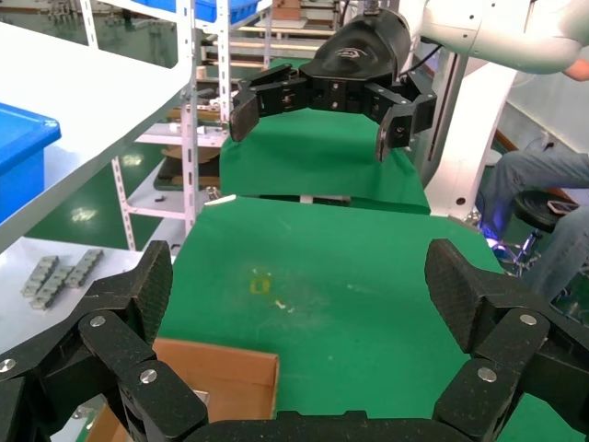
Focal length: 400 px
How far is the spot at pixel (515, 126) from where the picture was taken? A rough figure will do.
I'd say 351 centimetres.
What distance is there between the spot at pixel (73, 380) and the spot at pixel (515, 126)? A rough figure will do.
Close to 401 centimetres.
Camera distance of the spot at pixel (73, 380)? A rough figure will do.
Somewhere near 10 centimetres.
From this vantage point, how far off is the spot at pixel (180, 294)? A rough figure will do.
Estimated at 64 centimetres.
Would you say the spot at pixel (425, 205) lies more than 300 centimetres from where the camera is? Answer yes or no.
No.
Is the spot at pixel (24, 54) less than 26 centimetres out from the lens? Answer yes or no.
No.
